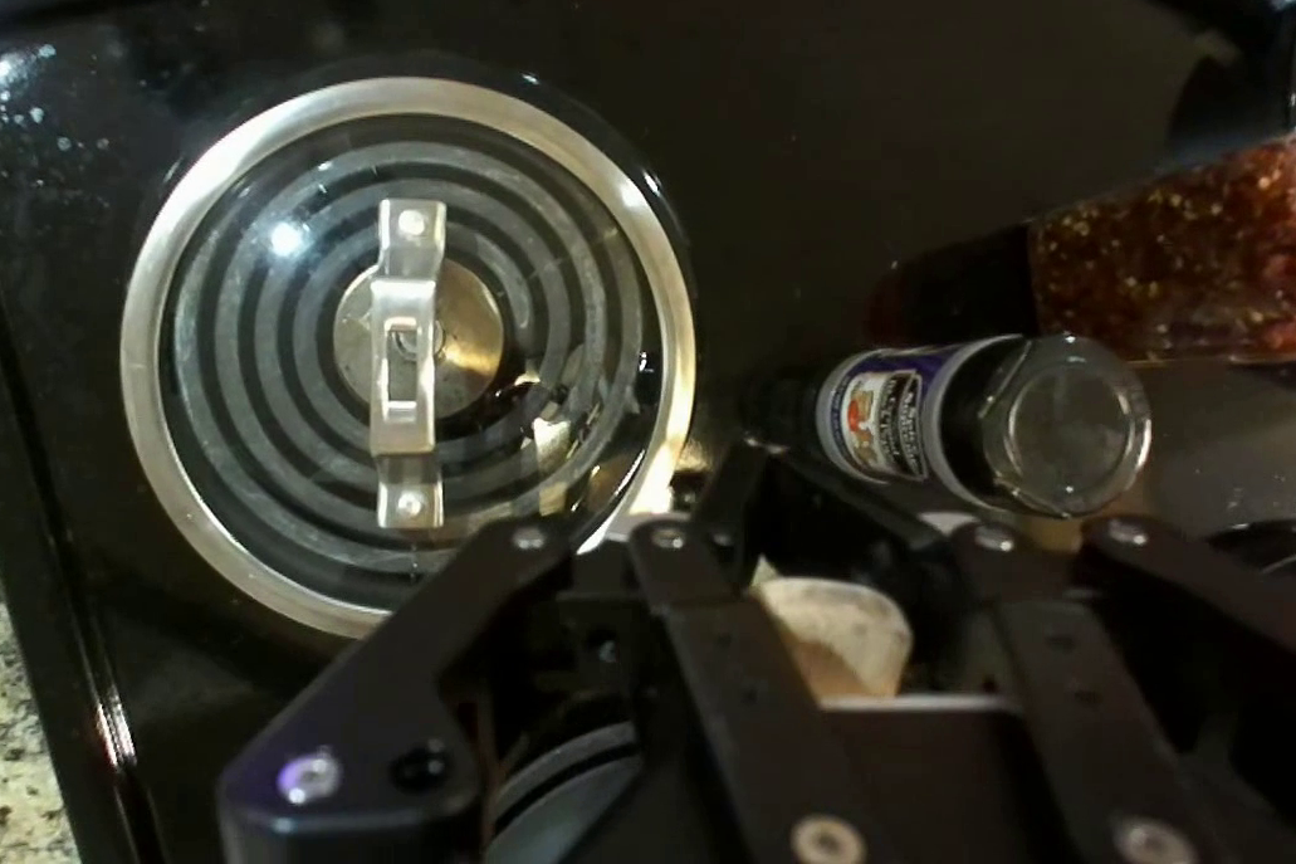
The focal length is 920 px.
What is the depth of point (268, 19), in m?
0.301
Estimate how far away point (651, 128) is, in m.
0.325
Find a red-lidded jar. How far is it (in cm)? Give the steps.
Position in the image: (1233, 262)
Edges: (1214, 164), (1233, 359)
Apparent size = sqrt((1233 - 1214)^2 + (359 - 164)^2) = 196 px
Physical size ≈ 5.3 cm
Depth = focal length * physical size / apparent size = 920 * 5.3 / 196 = 24.9 cm
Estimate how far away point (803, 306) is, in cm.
33.5
